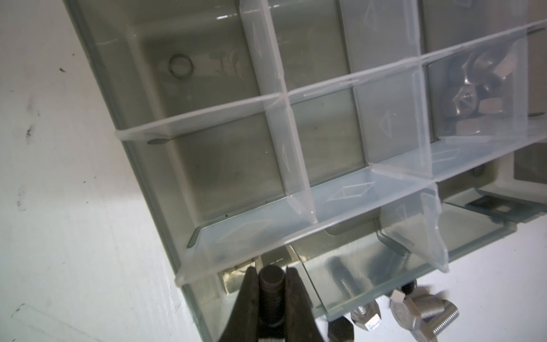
The distance from the camera to the short black screw at (270, 291) is 0.080 m.
Depth-wise, of the point at (240, 84) and the point at (476, 285), the nearer is the point at (240, 84).
The distance from the camera to the point at (403, 222) is 0.141 m.
Between the point at (401, 57) and the point at (101, 88), the object deeper in the scene is the point at (401, 57).
The distance between the lens and the point at (126, 271) is 0.137 m.
The distance between the lens and the point at (386, 152) is 0.136 m.
The point at (386, 152) and the short black screw at (270, 291) are 0.115 m apart.
